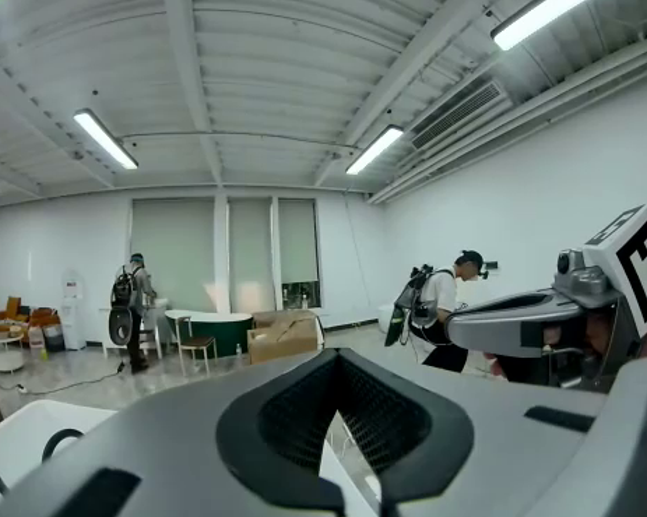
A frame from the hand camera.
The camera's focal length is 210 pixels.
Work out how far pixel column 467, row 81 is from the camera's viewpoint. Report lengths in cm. 131.5
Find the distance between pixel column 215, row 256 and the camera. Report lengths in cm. 343.7
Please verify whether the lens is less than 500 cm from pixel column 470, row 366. yes
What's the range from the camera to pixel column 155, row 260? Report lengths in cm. 316.0
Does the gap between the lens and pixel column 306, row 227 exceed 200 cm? yes
